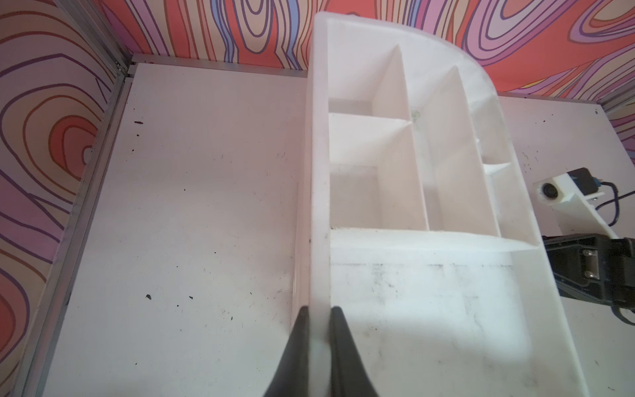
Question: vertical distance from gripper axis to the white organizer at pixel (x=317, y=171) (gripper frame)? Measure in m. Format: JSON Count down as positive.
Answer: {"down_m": -0.050}

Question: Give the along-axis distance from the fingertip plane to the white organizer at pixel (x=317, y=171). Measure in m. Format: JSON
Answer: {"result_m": 0.036}

